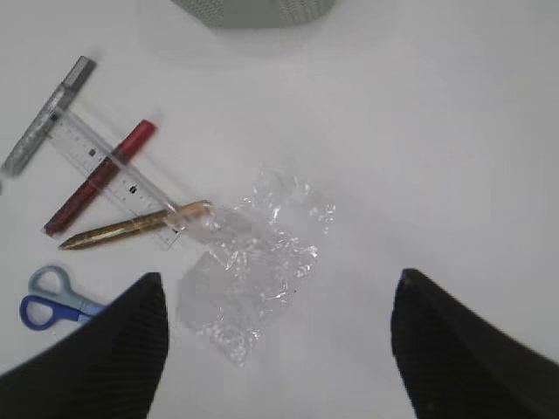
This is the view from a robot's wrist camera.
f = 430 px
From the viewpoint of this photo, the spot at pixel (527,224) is thirty-one centimetres away.
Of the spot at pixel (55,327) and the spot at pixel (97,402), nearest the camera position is the spot at pixel (97,402).
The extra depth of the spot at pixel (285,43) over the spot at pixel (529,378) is twenty-nine centimetres.
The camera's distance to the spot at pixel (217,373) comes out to thirty-four centimetres.
